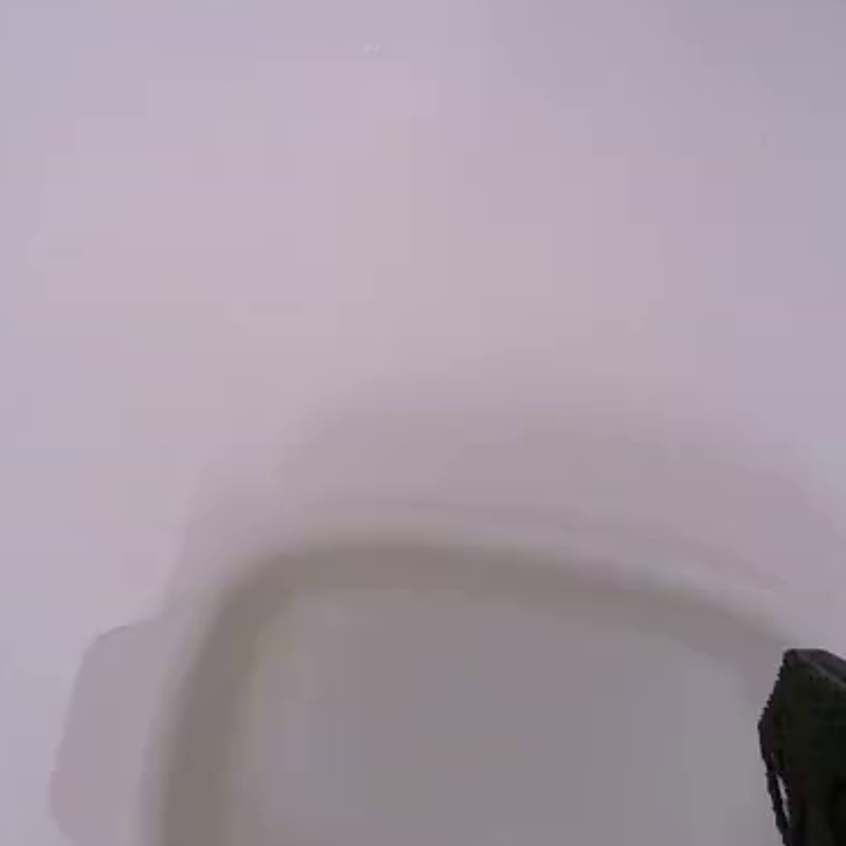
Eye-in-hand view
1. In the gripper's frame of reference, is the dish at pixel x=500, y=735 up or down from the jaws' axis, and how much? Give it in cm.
14.0 down
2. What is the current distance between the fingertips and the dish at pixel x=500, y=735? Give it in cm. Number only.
19.3
